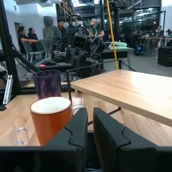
closer one (the orange mug @ (50, 119), the tumbler @ (47, 83)): the orange mug
the point at (5, 60) range from camera: 0.73 m
3D distance between the tumbler @ (47, 83) and the point at (88, 13): 3.86 m
larger camera distance the point at (116, 119) or the point at (88, 13): the point at (88, 13)
closest between the point at (130, 95) and the point at (106, 52): the point at (130, 95)
